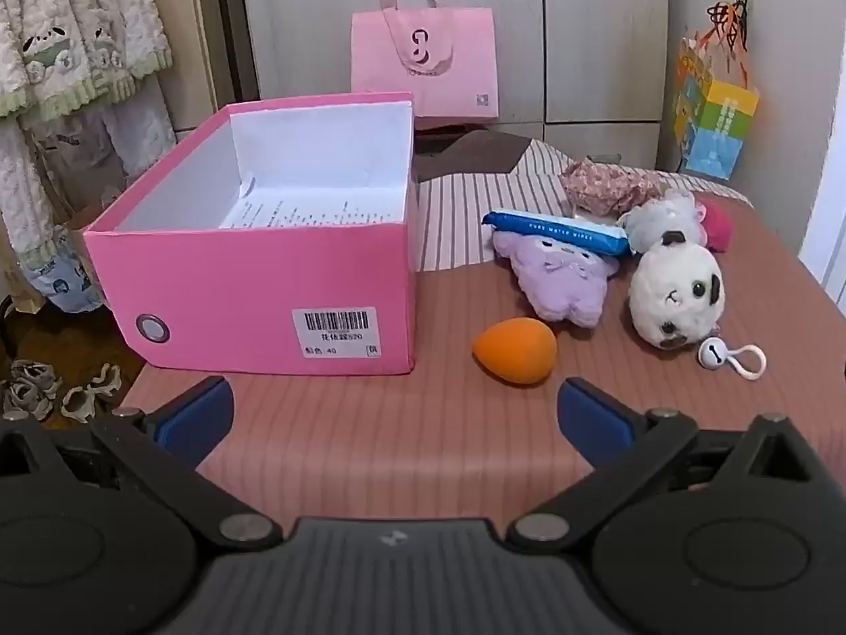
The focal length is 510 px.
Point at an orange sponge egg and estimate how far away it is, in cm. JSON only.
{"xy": [515, 350], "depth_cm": 28.6}
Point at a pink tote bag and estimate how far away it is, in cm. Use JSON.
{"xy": [425, 59], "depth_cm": 101.2}
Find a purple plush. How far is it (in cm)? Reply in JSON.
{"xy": [560, 275], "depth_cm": 32.4}
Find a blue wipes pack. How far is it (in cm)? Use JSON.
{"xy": [560, 231], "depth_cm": 37.6}
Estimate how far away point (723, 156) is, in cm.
79.4
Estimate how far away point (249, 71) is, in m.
1.22
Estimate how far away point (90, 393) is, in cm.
111.7
